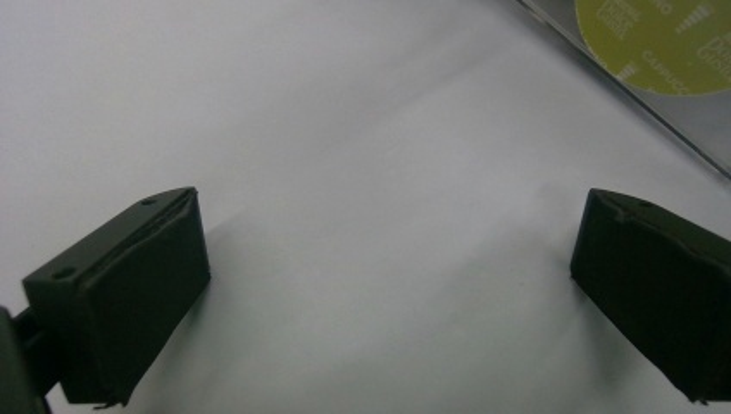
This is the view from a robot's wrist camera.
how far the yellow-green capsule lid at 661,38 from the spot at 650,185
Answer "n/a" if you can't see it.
about 3.9 cm
